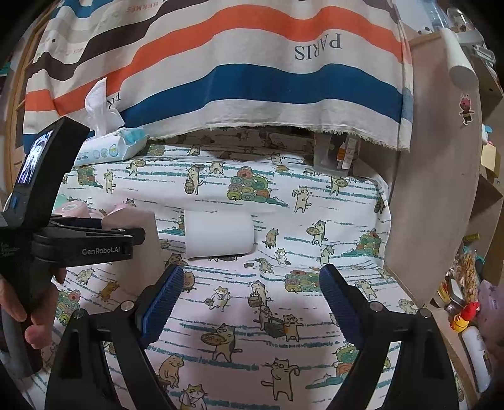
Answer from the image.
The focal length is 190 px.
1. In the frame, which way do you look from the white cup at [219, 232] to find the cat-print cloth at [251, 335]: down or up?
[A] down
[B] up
[A]
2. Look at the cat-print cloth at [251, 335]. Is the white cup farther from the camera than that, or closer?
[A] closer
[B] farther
[B]
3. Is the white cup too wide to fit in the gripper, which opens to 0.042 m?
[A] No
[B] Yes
[B]
